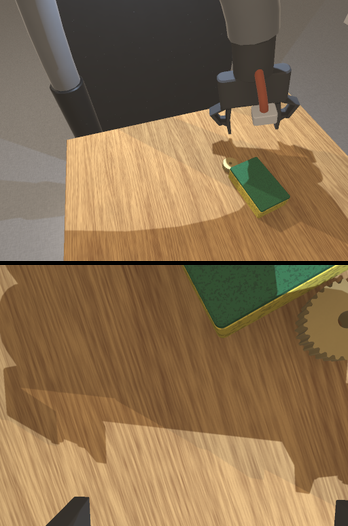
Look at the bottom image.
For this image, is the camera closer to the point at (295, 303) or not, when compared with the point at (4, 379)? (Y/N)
Y
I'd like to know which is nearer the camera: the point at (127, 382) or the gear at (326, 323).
the gear at (326, 323)
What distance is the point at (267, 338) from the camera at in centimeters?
approximately 10.8 centimeters
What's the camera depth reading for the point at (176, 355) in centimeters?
approximately 11.8 centimeters
